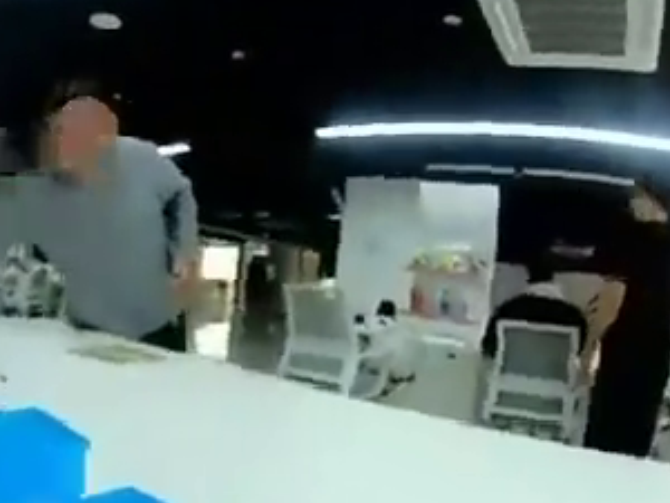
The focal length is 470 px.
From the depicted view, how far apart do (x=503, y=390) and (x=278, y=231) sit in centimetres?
273.2

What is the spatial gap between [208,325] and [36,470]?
412.7cm

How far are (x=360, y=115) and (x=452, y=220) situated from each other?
1.183 metres

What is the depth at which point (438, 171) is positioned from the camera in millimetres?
4475

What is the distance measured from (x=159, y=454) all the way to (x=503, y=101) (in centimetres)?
336.6

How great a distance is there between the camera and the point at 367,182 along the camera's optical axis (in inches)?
175.82

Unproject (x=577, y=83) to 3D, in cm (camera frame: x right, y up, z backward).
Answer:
(162.2, 116.1, -272.6)

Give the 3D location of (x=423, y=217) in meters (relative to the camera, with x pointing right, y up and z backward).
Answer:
(0.788, 0.309, -4.171)

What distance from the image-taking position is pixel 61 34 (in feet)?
9.071

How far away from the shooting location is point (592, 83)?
266.7cm

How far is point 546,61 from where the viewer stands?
7.814 ft

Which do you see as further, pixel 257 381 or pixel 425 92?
pixel 425 92

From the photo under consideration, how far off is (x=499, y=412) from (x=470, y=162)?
110.79 inches

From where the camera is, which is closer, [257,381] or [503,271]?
[257,381]

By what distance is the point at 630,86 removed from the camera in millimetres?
2524

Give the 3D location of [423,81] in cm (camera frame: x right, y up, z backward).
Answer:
(64.1, 122.2, -319.2)

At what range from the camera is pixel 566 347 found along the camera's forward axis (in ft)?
7.134

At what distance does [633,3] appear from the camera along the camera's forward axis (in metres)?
1.641

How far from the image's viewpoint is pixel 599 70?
8.131 ft

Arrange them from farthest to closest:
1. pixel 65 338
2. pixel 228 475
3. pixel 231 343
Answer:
1. pixel 231 343
2. pixel 65 338
3. pixel 228 475

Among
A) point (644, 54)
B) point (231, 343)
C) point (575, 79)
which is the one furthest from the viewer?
point (231, 343)

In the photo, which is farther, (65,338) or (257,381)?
(65,338)

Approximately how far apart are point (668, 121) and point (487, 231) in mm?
1828
